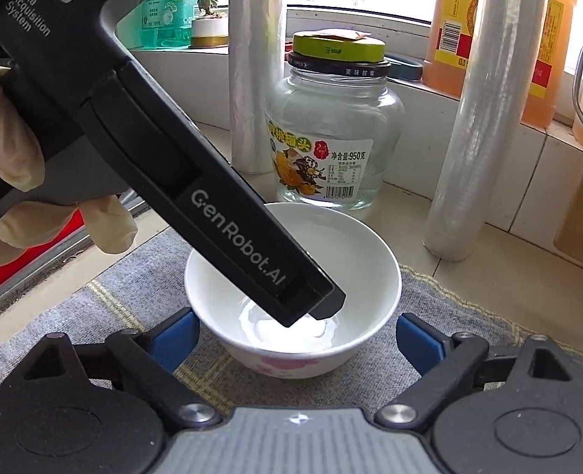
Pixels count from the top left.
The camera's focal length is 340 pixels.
From the viewpoint of this photo, point (397, 384) is 7 in away.
Taking depth into account, point (100, 33) and point (383, 108) are 8 in apart.
By my estimate, point (201, 295) is 6 in from the camera.
Seen from the camera, point (383, 108) lies at a depth of 9 in.
